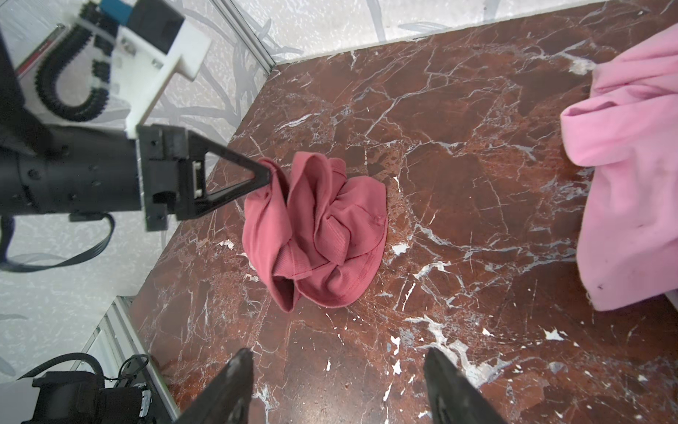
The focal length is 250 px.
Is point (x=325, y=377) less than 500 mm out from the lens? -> Yes
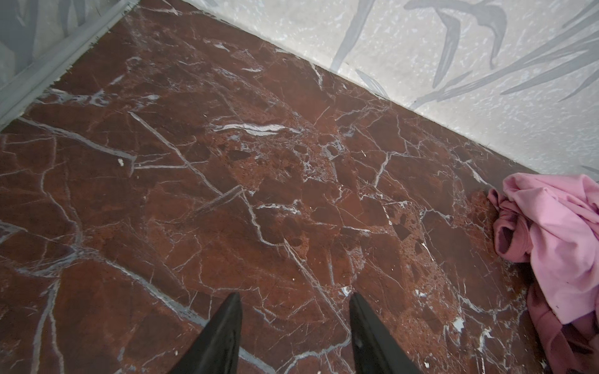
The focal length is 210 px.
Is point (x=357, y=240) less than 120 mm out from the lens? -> No
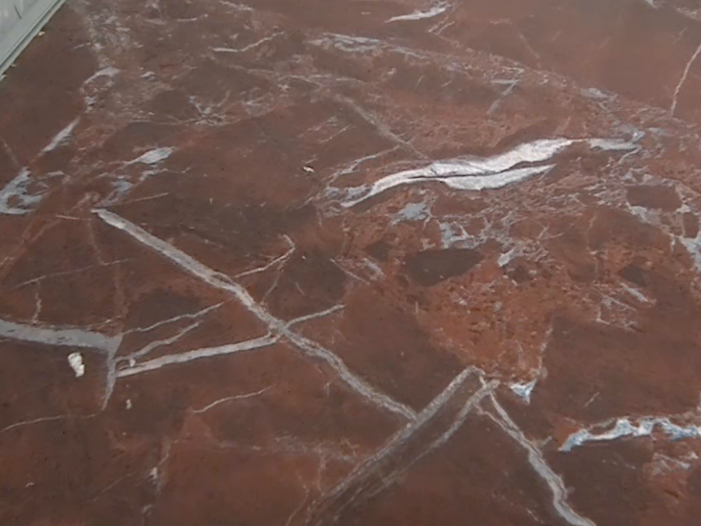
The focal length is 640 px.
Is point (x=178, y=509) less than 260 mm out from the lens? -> Yes
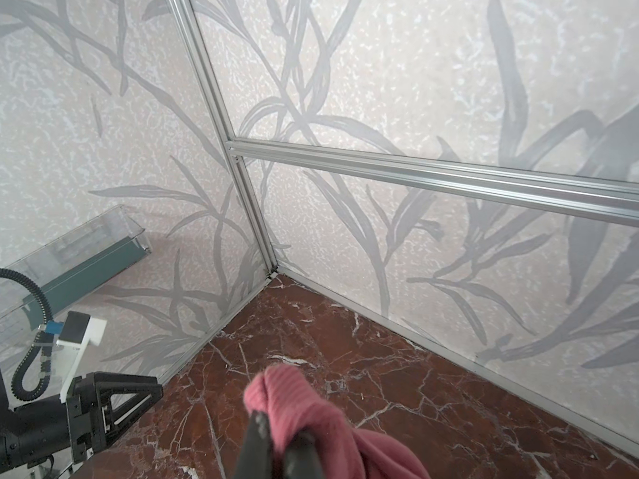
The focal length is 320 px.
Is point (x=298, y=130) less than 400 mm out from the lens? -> No
